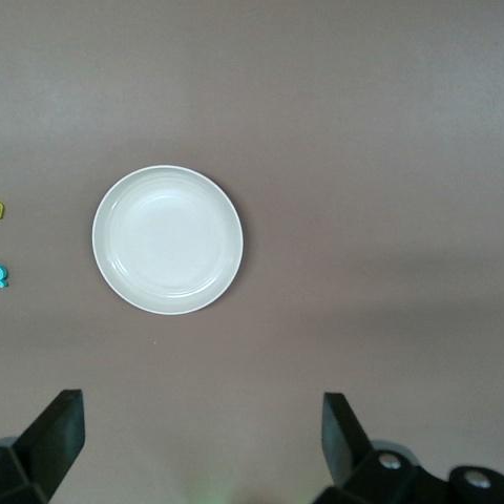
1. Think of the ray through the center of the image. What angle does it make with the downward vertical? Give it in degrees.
12 deg.
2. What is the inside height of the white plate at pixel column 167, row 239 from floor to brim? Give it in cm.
1.6 cm.
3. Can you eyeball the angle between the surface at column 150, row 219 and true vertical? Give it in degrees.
89 deg.
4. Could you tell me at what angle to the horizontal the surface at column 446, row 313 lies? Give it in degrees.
0 deg.
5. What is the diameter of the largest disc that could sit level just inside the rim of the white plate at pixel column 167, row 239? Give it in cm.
18.7 cm.
